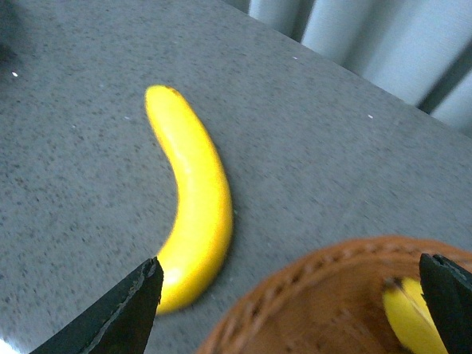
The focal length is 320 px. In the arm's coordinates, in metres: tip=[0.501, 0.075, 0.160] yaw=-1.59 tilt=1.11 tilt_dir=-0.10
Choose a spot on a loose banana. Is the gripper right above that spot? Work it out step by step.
Loose banana: pixel (195, 200)
Where the gripper would land: (248, 313)
Gap right in the image: about -0.034 m
Gap up in the image: about 0.077 m
Image right, in the arm's axes = (cos(yaw), sin(yaw)) = (cos(-1.59), sin(-1.59)) = (-0.019, -1.000)
Image up, in the arm's axes = (-sin(yaw), cos(yaw)) = (1.000, -0.019)
Move = gap right * image right + gap up * image up = -0.034 * (-0.019, -1.000) + 0.077 * (1.000, -0.019) = (0.078, 0.033) m
Target = tip + move = (0.501, 0.075) + (0.078, 0.033) = (0.579, 0.108) m
Distance to move = sqrt(0.078^2 + 0.033^2) = 0.085 m
Lined up (within 0.02 m)? 0.085 >= 0.02, so no
